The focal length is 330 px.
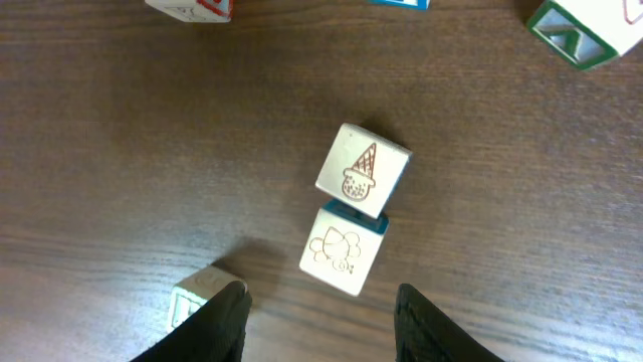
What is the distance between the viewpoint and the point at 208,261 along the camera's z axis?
0.668 ft

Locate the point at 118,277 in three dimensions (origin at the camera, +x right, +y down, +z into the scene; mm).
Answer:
(-143, 69, 230)

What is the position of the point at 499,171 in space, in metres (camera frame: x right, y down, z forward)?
(0.082, -0.004, 0.146)

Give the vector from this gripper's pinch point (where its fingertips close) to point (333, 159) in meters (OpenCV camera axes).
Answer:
(0.006, -0.044, 0.044)

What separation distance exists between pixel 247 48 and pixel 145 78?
7.4cm

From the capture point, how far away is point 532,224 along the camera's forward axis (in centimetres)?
14.4

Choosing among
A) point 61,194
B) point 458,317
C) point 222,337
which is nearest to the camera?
point 222,337

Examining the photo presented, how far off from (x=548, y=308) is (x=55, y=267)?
0.326 meters

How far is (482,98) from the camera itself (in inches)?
5.71

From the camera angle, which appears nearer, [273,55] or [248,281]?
[273,55]

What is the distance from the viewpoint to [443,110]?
151 millimetres

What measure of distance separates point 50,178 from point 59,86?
0.068 m

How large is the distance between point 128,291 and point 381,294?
17.8 centimetres

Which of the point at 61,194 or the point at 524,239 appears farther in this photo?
the point at 61,194

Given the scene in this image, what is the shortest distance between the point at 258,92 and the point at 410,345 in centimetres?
14.5

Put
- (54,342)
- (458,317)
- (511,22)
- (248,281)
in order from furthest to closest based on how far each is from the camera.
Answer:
(54,342), (248,281), (458,317), (511,22)

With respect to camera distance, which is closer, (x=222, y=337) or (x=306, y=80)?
(x=222, y=337)

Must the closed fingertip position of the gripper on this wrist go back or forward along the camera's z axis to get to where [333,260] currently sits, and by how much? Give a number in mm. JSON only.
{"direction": "forward", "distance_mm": 49}

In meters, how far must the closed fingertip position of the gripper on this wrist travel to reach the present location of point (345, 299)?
0.089

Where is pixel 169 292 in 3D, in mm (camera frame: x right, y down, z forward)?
(-100, 75, 217)

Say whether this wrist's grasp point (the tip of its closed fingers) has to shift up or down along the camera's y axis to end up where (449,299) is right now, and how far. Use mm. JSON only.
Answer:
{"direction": "down", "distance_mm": 24}

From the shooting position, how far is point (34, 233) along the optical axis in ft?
0.833

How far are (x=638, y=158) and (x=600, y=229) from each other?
0.032m

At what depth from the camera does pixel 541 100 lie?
13.8 centimetres

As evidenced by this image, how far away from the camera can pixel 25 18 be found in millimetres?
230

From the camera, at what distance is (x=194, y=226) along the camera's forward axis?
0.204m

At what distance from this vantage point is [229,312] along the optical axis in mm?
78
